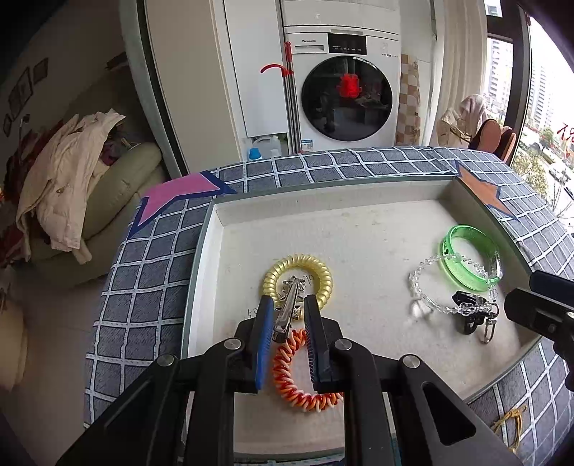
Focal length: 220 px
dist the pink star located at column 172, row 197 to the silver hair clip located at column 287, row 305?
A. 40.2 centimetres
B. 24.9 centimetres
B. 24.9 centimetres
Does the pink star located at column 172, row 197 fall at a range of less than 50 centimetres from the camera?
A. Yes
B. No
A. Yes
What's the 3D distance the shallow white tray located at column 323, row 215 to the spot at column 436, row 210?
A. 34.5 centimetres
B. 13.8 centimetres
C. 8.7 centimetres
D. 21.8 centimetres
B. 13.8 centimetres
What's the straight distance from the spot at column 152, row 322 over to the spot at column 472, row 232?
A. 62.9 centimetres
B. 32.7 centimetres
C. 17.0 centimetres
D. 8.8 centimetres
B. 32.7 centimetres
